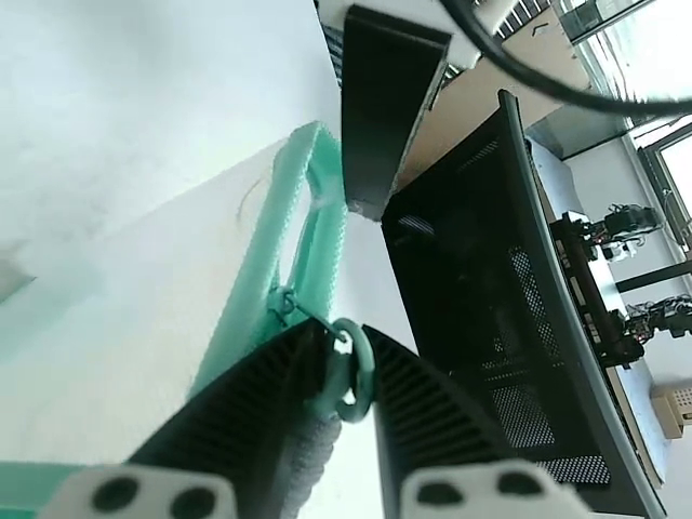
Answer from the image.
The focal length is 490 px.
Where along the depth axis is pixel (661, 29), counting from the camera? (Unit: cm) 208.1 cm
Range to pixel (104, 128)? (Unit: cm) 32.5 cm
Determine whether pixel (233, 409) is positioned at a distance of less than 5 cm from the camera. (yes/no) no
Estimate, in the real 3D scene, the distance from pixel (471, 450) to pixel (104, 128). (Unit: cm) 32.7 cm
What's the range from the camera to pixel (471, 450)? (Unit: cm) 8.6 cm
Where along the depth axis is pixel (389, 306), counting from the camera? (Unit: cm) 52.7 cm
